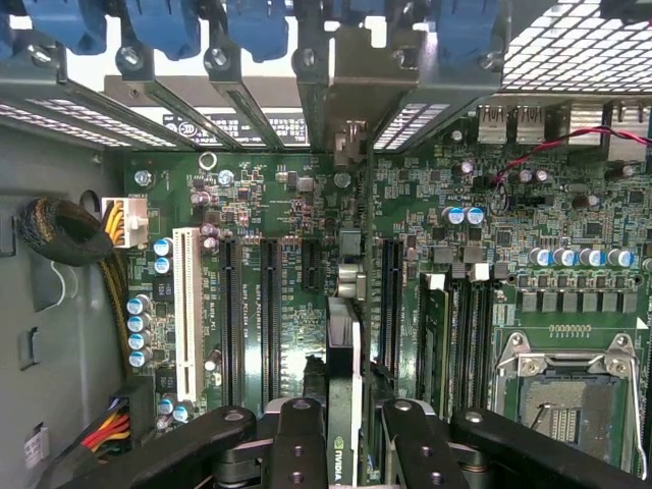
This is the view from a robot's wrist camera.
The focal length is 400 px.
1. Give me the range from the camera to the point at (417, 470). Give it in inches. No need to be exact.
The depth is 3 inches.
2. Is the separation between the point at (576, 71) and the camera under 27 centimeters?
yes
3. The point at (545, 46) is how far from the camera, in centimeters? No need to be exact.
12 centimeters from the camera.
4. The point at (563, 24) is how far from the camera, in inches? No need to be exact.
4 inches or so.
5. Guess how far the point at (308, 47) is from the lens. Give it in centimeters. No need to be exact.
The point at (308, 47) sits about 9 centimeters away.
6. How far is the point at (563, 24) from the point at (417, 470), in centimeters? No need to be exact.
Estimated: 11 centimeters.
